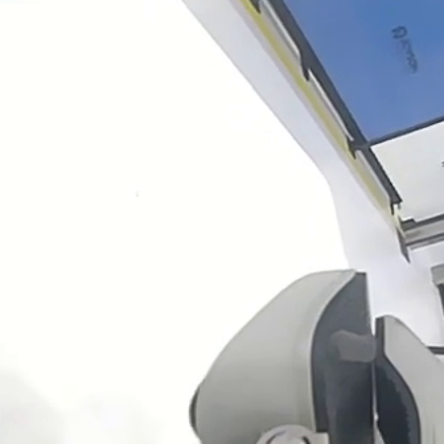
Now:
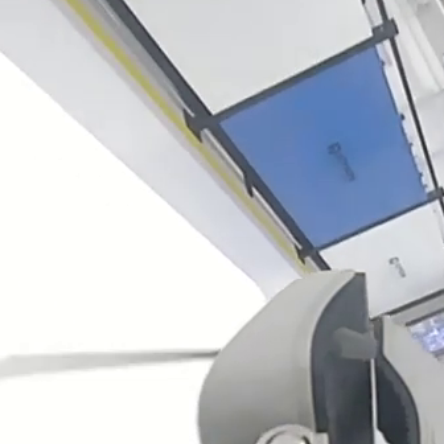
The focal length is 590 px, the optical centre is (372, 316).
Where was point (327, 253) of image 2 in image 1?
[378, 148]
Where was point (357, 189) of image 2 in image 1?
[418, 81]
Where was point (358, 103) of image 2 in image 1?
out of view
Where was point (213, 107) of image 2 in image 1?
out of view
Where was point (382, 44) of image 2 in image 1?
out of view
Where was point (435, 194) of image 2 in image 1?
out of view
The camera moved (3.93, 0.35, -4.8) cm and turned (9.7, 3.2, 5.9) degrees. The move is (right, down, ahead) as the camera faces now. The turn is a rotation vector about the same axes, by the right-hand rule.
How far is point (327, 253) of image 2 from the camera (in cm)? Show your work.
Same point in image 1: (378, 148)
Lens distortion: small
With the camera's turn undone = (378, 148) rotated by (-9.7, -3.2, -5.9) degrees = (334, 254)
Disparity in x = 334 - 327 = 7 px, too small to triangulate
Estimated depth ≈ 347.3 cm
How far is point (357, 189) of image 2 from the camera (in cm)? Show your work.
Same point in image 1: (418, 81)
Lens distortion: small
With the camera's turn undone = (418, 81) rotated by (-9.7, -3.2, -5.9) degrees = (365, 189)
Disparity in x = 365 - 357 = 8 px, too small to triangulate
Estimated depth ≈ 307.6 cm
